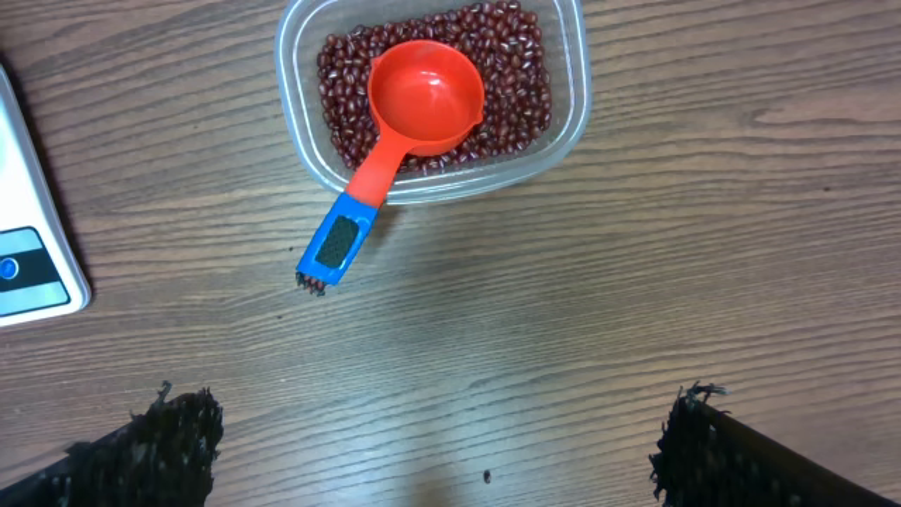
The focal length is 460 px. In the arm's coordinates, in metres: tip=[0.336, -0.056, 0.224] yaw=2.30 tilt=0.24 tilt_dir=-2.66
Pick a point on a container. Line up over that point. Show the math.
Container: at (301, 41)
Where the gripper would land: (428, 237)
Error right in the image ≈ -0.067 m
Error up in the image ≈ 0.114 m
Image right, in the arm's axes = (cos(yaw), sin(yaw)) = (cos(2.30), sin(2.30)) = (-0.666, 0.746)
Image up, in the arm's axes = (-sin(yaw), cos(yaw)) = (-0.746, -0.666)
Move = error right × image right + error up × image up = -0.067 × (-0.666, 0.746) + 0.114 × (-0.746, -0.666) = (-0.040, -0.126) m
New position = tip + move = (0.336, -0.056) + (-0.040, -0.126) = (0.296, -0.182) m
Length of the move = √((-0.040)² + (-0.126)²) = 0.132 m
Already lined up (within 0.02 m)? 0.132 ≥ 0.02, so no
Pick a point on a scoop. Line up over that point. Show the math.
Scoop: at (427, 89)
Where the gripper would land: (428, 237)
Error right in the image ≈ -0.001 m
Error up in the image ≈ 0.095 m
Image right, in the arm's axes = (cos(yaw), sin(yaw)) = (cos(2.30), sin(2.30)) = (-0.666, 0.746)
Image up, in the arm's axes = (-sin(yaw), cos(yaw)) = (-0.746, -0.666)
Move = error right × image right + error up × image up = -0.001 × (-0.666, 0.746) + 0.095 × (-0.746, -0.666) = (-0.070, -0.064) m
New position = tip + move = (0.336, -0.056) + (-0.070, -0.064) = (0.266, -0.120) m
Length of the move = √((-0.070)² + (-0.064)²) = 0.095 m
Already lined up (within 0.02 m)? 0.095 ≥ 0.02, so no
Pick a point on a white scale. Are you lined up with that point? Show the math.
White scale: at (45, 290)
Where the gripper would land: (428, 237)
Error right in the image ≈ -0.256 m
Error up in the image ≈ -0.033 m
Image right, in the arm's axes = (cos(yaw), sin(yaw)) = (cos(2.30), sin(2.30)) = (-0.666, 0.746)
Image up, in the arm's axes = (-sin(yaw), cos(yaw)) = (-0.746, -0.666)
Move = error right × image right + error up × image up = -0.256 × (-0.666, 0.746) + (-0.033) × (-0.746, -0.666) = (0.195, -0.169) m
New position = tip + move = (0.336, -0.056) + (0.195, -0.169) = (0.531, -0.225) m
Length of the move = √(0.195² + (-0.169)²) = 0.258 m
Lined up (within 0.02 m)? 0.258 ≥ 0.02, so no
